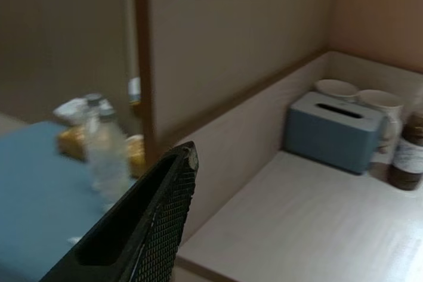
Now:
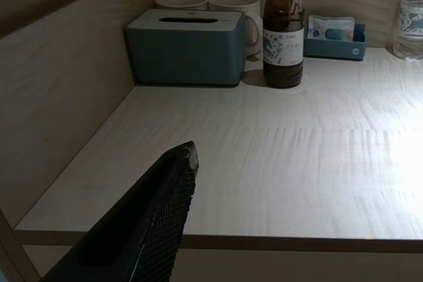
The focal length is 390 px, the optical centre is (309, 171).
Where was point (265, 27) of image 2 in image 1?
[403, 134]
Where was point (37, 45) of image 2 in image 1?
[231, 120]
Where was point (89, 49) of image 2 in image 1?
[260, 123]
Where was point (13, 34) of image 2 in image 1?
[221, 114]
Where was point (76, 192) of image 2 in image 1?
[218, 235]
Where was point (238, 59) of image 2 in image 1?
[370, 154]
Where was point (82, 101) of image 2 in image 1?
[242, 161]
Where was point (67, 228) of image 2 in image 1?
[206, 264]
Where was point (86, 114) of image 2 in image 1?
[241, 171]
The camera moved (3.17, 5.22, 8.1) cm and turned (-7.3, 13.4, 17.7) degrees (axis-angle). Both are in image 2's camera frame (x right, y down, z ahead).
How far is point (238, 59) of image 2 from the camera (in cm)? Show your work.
In image 1: (370, 154)
Lens distortion: small
With the camera's turn undone = (370, 154) rotated by (7.3, -13.4, -17.7) degrees = (264, 101)
Parallax in y = 101 − 59 = 42 px
Pixels from centre = 101 − 171 = -70 px
Depth = (focal length × move down − pixels from centre × move ahead) / parallax = (390 × 5.22 − (-70) × 8.1) / 42 = (2035.8 − (-567)) / 42 = 2602.8 / 42 = 62.0 cm
